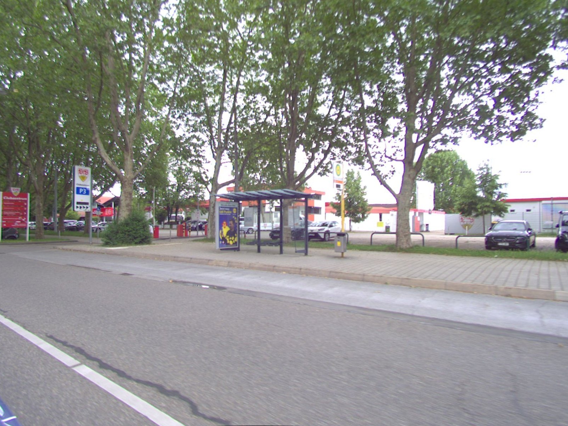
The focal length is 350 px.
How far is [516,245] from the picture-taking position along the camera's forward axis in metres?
18.2

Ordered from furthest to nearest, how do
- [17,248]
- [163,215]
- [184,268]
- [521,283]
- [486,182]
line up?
[163,215]
[486,182]
[17,248]
[184,268]
[521,283]

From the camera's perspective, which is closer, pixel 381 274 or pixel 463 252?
pixel 381 274

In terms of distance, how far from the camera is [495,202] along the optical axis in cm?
3312

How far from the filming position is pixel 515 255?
49.7ft

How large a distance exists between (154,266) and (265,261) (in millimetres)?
4047

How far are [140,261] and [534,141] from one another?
18.2 meters

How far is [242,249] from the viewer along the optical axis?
1699 cm

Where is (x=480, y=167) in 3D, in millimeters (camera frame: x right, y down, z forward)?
(18184, -4162, 34250)

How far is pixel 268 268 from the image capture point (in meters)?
11.4

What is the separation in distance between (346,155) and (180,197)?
37905mm

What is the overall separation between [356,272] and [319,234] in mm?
15401

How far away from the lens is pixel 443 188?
75099mm

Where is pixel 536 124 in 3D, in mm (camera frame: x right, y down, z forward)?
(13276, -4561, 19642)

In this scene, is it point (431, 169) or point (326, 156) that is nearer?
point (431, 169)

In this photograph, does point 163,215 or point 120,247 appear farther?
point 163,215

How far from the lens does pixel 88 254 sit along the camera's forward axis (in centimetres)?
1712

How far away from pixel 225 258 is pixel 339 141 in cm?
1100

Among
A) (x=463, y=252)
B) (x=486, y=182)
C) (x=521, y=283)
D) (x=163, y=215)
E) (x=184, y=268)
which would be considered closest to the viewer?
(x=521, y=283)

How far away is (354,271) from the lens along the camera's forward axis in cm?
998

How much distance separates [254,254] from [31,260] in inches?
368

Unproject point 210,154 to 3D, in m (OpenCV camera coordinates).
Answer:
(-6.34, -4.84, 30.01)

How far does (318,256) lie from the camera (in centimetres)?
1361
